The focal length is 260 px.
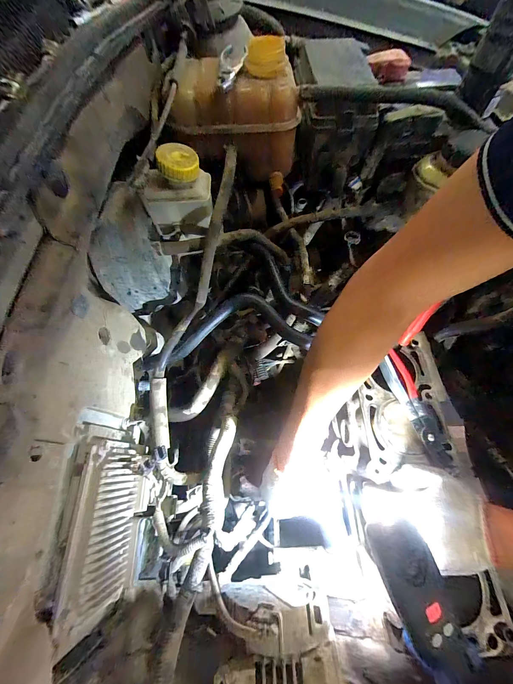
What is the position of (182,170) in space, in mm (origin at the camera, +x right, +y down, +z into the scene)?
(-91, -210, 323)

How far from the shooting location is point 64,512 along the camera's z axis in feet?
0.957

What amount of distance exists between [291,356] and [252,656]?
0.404m

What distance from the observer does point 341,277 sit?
506 millimetres

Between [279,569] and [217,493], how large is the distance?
6.64 inches

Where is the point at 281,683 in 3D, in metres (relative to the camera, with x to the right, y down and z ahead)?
(0.024, 0.327, 0.252)

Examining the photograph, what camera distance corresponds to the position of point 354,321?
0.288m

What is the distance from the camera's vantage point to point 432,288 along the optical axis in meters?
0.241

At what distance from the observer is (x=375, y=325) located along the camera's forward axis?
277mm

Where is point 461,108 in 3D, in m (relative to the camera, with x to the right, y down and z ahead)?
(0.312, -0.356, 0.401)

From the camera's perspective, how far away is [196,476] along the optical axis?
0.407 metres

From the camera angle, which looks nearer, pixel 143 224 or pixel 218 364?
pixel 143 224

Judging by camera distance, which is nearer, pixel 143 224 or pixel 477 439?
pixel 143 224

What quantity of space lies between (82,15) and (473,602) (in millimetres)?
814

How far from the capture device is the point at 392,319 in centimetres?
26.7

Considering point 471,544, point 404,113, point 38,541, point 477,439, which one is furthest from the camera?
point 477,439

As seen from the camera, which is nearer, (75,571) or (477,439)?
(75,571)

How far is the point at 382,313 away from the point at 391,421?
0.751 feet

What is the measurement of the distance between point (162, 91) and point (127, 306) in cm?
29.3

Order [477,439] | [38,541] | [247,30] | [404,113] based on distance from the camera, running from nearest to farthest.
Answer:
[38,541] < [404,113] < [247,30] < [477,439]

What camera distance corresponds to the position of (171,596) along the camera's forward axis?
17.21 inches

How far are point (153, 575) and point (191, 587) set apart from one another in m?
0.095

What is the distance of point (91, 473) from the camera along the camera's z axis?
30.0cm
